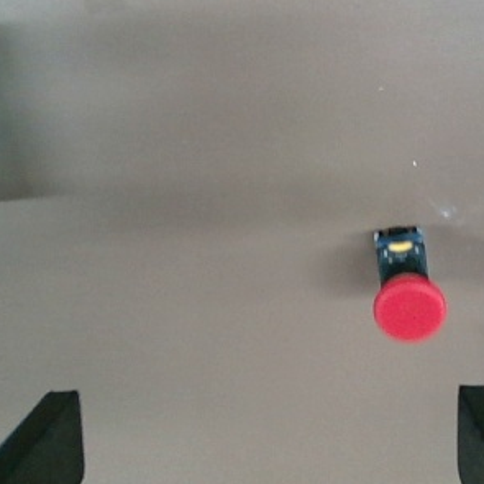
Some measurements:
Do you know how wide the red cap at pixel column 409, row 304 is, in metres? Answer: 0.037 metres
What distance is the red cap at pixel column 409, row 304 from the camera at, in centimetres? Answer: 33.9 centimetres
